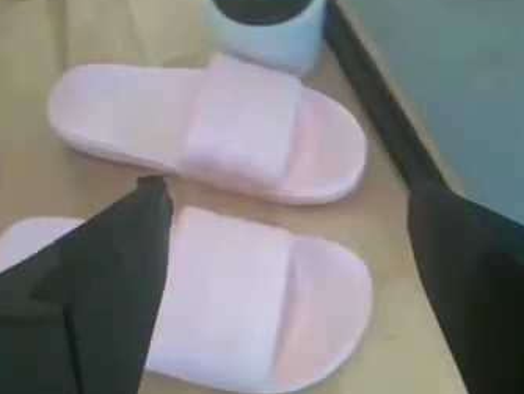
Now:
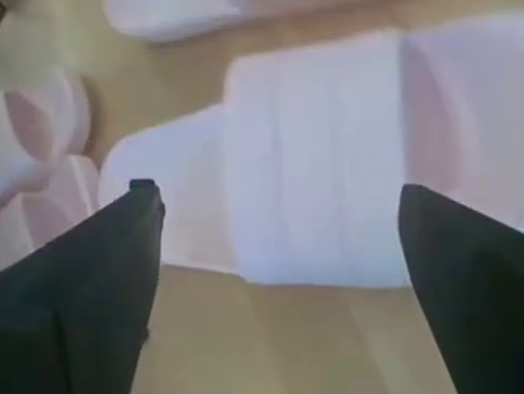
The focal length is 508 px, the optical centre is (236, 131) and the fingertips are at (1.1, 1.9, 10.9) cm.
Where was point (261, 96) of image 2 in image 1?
[203, 241]
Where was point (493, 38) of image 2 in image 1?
[331, 257]
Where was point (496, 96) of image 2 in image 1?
[323, 291]
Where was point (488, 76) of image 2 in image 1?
[323, 278]
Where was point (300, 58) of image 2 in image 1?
[232, 226]
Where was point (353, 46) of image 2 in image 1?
[265, 233]
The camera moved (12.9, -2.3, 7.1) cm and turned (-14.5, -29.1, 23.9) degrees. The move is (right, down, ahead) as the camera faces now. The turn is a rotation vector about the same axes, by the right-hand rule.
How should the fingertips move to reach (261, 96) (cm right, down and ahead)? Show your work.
In image 1: (203, 241)
Lens distortion: small
Corrected for the turn = (203, 241) rotated by (14.5, 29.1, -23.9) degrees = (494, 63)
Parallax in x = 494 − 261 = 233 px
Pixels from centre = 494 − 236 = 258 px
Depth = (focal length × move right − pixels from centre × move ahead) ÷ parallax = (508 × 12.9 − 258 × 7.1) ÷ 233 = (6553.2 − 1831.8) ÷ 233 = 4721.4 ÷ 233 = 20.3 cm
Right of the camera = (x − centre x) × depth ÷ focal length = (261 − 236) × 20.3 ÷ 508 = 1.0 cm
Down from the camera = (y − centre y) × depth ÷ focal length = (96 − 131) × 20.3 ÷ 508 = -1.4 cm
From the fingertips = (right, down, depth) − fingertips = (1.0, -1.4, 20.3) − (1.1, 1.9, 10.9) = (-0.1, -3.3, 9.4) cm
Between the fingers? no
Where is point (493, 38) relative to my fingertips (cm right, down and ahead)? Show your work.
In image 1: (331, 257)
Lens distortion: small
Corrected for the turn = (331, 257) rotated by (14.5, 29.1, -23.9) degrees = (675, 17)
Parallax in x = 675 − 493 = 182 px
Pixels from centre = 675 − 236 = 439 px
Depth = (focal length × move right − pixels from centre × move ahead) ÷ parallax = (508 × 12.9 − 439 × 7.1) ÷ 182 = (6553.2 − 3116.9) ÷ 182 = 3436.3 ÷ 182 = 18.9 cm
Right of the camera = (x − centre x) × depth ÷ focal length = (493 − 236) × 18.9 ÷ 508 = 9.6 cm
Down from the camera = (y − centre y) × depth ÷ focal length = (38 − 131) × 18.9 ÷ 508 = -3.5 cm
From the fingertips = (right, down, depth) − fingertips = (9.6, -3.5, 18.9) − (1.1, 1.9, 10.9) = (8.5, -5.4, 8.0) cm
Between the fingers? no
